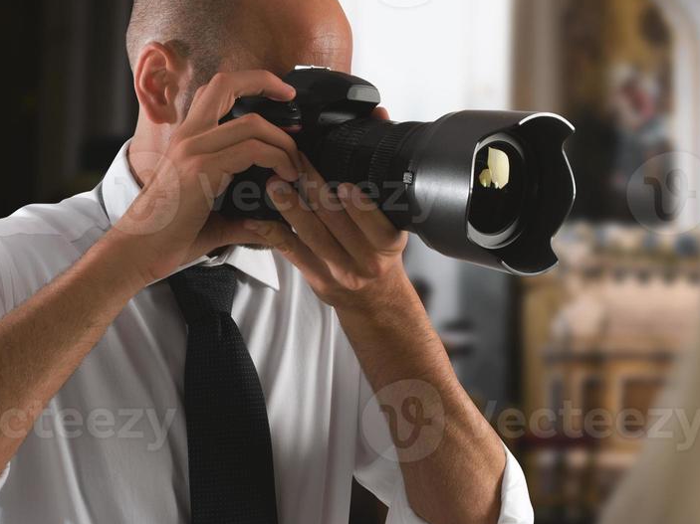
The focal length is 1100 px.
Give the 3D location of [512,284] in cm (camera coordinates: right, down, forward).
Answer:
(59, 8, 396)

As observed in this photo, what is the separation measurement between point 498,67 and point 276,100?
3.11 m

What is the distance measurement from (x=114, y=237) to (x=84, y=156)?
2982 mm

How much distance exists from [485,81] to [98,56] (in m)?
1.38

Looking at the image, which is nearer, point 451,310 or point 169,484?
point 169,484

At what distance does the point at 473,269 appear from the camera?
3.95 m

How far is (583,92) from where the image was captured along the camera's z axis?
4187 millimetres

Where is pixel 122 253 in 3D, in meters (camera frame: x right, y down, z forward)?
(-0.20, -0.01, 0.98)

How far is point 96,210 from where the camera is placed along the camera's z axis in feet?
4.10

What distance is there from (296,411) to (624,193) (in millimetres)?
3119

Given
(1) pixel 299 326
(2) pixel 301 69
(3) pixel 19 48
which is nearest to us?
(2) pixel 301 69

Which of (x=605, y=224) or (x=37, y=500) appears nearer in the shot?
(x=37, y=500)

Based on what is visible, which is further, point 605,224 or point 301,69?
point 605,224

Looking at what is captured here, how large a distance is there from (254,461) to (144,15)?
50 centimetres

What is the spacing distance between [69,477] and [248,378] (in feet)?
0.65

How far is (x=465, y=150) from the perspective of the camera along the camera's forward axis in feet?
2.86

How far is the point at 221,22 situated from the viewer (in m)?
1.14

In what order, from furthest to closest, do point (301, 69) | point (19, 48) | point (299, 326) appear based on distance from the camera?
point (19, 48)
point (299, 326)
point (301, 69)

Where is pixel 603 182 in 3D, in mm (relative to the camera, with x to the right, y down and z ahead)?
(973, -305, 4128)

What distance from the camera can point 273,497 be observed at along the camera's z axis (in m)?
1.13

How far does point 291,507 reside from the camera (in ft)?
3.92

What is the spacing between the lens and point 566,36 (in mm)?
4156

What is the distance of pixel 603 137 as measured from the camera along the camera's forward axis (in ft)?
13.7
